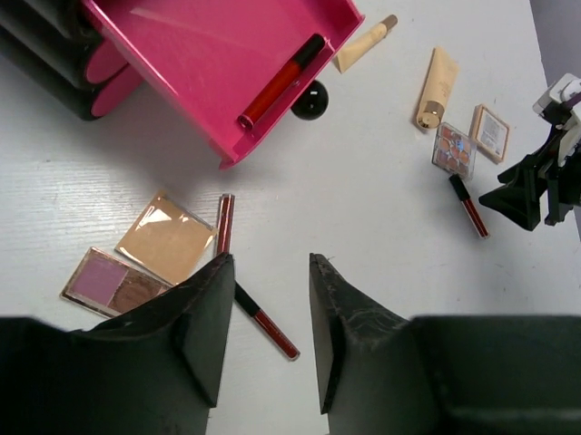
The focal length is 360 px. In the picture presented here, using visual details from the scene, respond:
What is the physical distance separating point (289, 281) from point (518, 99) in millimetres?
538

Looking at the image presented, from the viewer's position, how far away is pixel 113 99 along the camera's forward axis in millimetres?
306

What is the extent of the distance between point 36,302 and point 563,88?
1.672 feet

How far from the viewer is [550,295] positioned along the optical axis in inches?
22.25

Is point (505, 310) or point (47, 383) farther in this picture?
point (505, 310)

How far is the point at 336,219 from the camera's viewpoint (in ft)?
1.359

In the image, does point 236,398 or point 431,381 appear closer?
point 431,381

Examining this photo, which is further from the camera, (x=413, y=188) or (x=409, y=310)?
(x=413, y=188)

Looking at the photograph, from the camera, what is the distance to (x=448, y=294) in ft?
1.550

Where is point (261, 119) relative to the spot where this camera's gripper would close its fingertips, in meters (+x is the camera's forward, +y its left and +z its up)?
(0.111, 0.011, 0.091)

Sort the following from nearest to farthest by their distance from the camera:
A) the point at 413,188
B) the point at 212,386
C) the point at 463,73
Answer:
the point at 212,386, the point at 413,188, the point at 463,73

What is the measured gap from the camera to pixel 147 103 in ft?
1.122

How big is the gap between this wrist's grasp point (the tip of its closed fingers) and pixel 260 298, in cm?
22.2

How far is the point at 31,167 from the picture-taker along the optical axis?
0.294m

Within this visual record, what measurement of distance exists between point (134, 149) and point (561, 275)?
2.201ft

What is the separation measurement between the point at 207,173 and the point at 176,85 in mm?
132

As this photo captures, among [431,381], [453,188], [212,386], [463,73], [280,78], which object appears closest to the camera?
[431,381]

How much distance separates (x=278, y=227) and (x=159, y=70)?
0.660 feet

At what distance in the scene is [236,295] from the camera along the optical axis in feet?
1.136

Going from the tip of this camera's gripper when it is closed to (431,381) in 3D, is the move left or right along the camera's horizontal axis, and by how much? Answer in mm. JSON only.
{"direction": "right", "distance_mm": 19}

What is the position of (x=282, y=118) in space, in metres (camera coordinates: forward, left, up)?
(0.404, 0.001, 0.117)

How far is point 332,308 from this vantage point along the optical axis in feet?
0.283

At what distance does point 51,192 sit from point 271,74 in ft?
0.684

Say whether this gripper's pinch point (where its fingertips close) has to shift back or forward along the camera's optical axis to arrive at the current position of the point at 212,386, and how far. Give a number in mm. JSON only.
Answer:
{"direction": "back", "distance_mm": 43}

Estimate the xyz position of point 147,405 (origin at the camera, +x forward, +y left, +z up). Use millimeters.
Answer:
(63, 24, -33)

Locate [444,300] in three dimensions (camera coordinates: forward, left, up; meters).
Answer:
(0.468, -0.212, -0.105)

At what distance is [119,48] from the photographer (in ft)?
0.652
